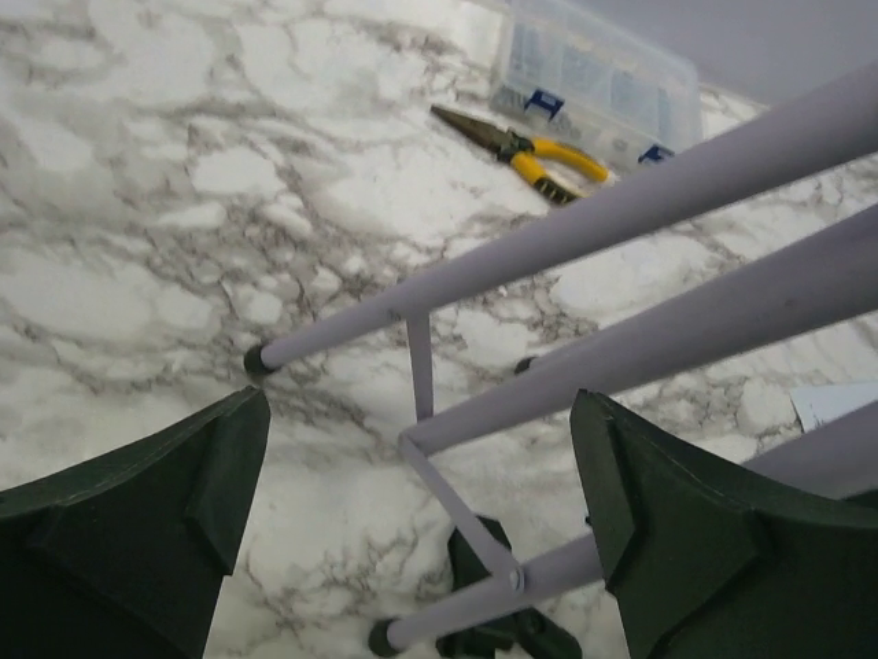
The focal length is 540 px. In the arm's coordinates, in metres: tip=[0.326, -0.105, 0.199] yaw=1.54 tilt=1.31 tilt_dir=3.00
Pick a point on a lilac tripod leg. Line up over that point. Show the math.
Lilac tripod leg: at (830, 460)
Where the gripper would land: (309, 490)
Error right in the image ≈ 0.065 m
Error up in the image ≈ -0.023 m (as if seen from straight overhead; perspective puts the point's pixel above the landing spot)
Image right, in the arm's axes = (cos(yaw), sin(yaw)) = (cos(1.54), sin(1.54)) = (0.031, 1.000)
Image up, in the arm's axes = (-sin(yaw), cos(yaw)) = (-1.000, 0.031)
Move = error right * image right + error up * image up = 0.065 * (0.031, 1.000) + (-0.023) * (-1.000, 0.031) = (0.025, 0.064) m
Target = tip + move = (0.326, -0.105) + (0.025, 0.064) = (0.351, -0.041) m
Length of the move = sqrt(0.025^2 + 0.064^2) = 0.069 m
Already lined up (within 0.02 m)? 0.069 >= 0.02, so no
